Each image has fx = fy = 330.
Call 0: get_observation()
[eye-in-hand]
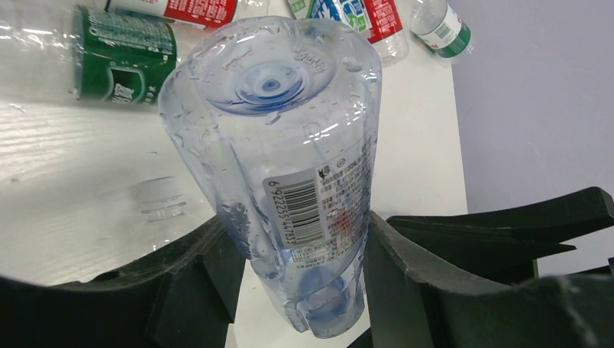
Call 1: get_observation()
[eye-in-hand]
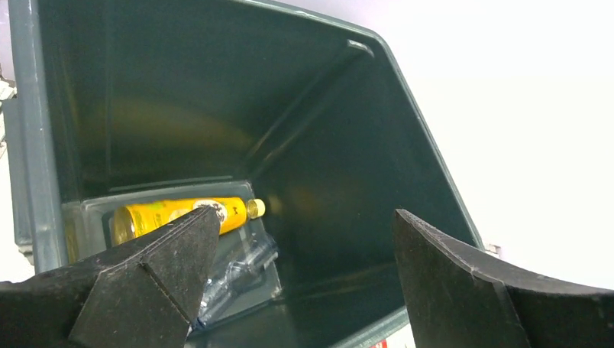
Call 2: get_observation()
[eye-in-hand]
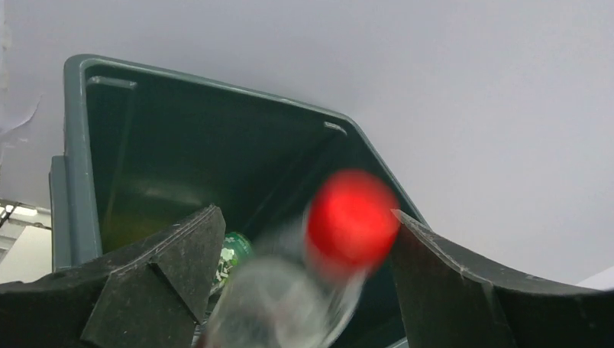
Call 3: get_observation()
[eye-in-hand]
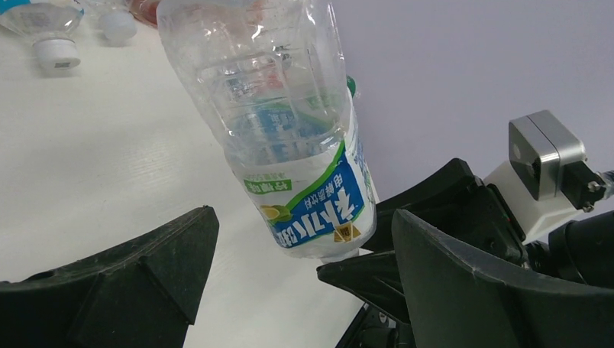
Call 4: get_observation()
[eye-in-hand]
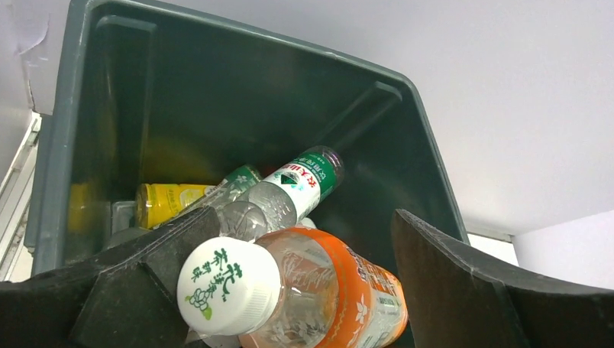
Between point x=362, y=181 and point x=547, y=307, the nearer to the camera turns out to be point x=547, y=307.
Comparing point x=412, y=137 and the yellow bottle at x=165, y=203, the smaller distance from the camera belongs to point x=412, y=137.
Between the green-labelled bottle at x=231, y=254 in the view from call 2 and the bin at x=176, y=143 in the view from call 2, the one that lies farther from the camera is the green-labelled bottle.
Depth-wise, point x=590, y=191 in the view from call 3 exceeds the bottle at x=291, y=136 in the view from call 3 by 0.03 m.
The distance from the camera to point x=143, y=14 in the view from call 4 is 0.23 m.
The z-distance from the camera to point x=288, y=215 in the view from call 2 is 0.48 m.
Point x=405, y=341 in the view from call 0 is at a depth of 0.07 m.
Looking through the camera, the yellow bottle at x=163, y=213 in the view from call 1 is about 0.42 m away.
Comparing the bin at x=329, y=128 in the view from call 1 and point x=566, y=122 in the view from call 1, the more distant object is point x=566, y=122 in the view from call 1.
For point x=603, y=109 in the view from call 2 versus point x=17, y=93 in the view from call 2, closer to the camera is point x=17, y=93 in the view from call 2.
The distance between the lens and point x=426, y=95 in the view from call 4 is 0.45 m.
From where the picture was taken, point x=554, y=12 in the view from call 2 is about 0.37 m away.
